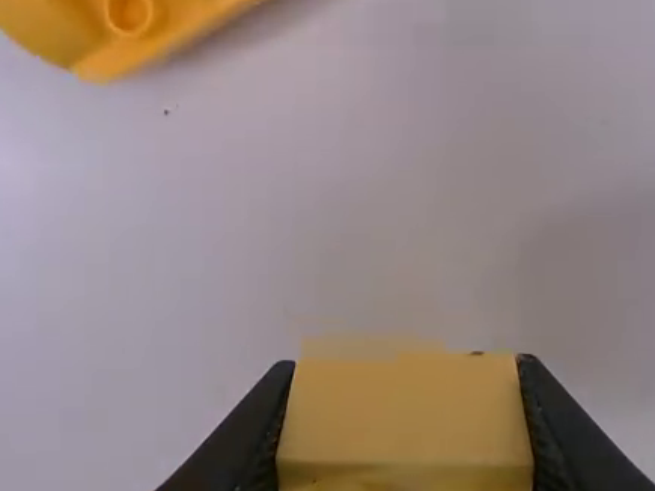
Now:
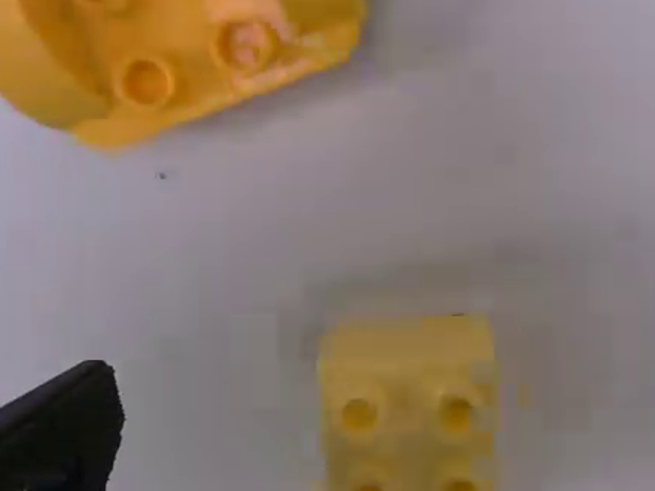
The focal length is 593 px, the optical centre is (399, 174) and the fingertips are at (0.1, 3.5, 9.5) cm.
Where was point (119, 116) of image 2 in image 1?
[110, 47]
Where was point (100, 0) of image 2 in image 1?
out of view
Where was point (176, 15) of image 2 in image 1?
out of view
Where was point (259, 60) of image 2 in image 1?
out of view
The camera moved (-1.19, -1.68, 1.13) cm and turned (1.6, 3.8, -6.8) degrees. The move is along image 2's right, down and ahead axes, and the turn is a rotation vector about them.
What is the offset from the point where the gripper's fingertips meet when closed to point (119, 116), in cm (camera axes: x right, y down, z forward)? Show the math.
Same point in image 1: (110, 47)
Lens distortion: small
Without the rotation = (110, 47) rotated by (-1.6, -3.8, 6.8) degrees = (79, 24)
Parallax in y = 24 − 116 = -92 px
Pixels from centre = 24 − 174 = -150 px
Depth = (focal length × move down − pixels from centre × move ahead) / parallax = (593 × (-1.68) − (-150) × 1.13) / (-92) = (-996.24 − (-169.5)) / (-92) = -826.74 / (-92) = 9.0 cm
Right of the camera = (x − centre x) × depth / focal length = (119 − 399) × 9.0 / 593 = -4.2 cm
Down from the camera = (y − centre y) × depth / focal length = (116 − 174) × 9.0 / 593 = -0.9 cm
Offset = (right, down, depth) − fingertips = (-4.2, -0.9, 9.0) − (0.1, 3.5, 9.5) = (-4.3, -4.4, -0.5) cm
If I closed now, would that point be between the fingertips? no
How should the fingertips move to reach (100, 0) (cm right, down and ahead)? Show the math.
Same point in image 1: out of view, so can't triangulate
Estimated depth ≈ 9.0 cm
Right of the camera = (x − centre x) × depth / focal length = (100 − 399) × 9.0 / 593 = -4.5 cm
Down from the camera = (y − centre y) × depth / focal length = (0 − 174) × 9.0 / 593 = -2.6 cm
Offset = (right, down, depth) − fingertips = (-4.5, -2.6, 9.0) − (0.1, 3.5, 9.5) = (-4.6, -6.1, -0.5) cm
If I closed now, would that point be between the fingertips? no
